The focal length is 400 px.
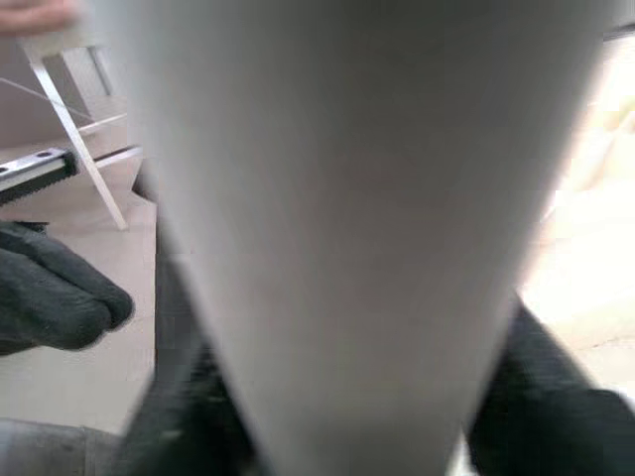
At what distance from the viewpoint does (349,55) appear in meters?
0.04

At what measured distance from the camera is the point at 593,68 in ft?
0.14

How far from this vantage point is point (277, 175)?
43mm

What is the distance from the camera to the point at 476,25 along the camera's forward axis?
1.43 inches

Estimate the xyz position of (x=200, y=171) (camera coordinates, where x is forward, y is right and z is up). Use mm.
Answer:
(47, -14, 7)

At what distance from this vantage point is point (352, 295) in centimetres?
5.2

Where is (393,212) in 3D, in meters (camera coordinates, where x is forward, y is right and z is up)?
(0.045, 0.008, 0.002)

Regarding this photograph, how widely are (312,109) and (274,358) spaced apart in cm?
3.9

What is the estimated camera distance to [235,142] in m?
0.04

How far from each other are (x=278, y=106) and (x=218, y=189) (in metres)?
0.01

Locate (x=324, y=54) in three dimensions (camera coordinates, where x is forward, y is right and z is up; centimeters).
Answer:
(3.6, 0.1, 1.6)

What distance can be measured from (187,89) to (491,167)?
3.4 centimetres

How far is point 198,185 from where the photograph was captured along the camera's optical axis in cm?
4.9

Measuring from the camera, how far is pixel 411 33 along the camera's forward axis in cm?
3.6

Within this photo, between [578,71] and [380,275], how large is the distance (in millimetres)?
31

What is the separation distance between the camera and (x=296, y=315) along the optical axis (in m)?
0.06

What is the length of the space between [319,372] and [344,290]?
0.056 feet
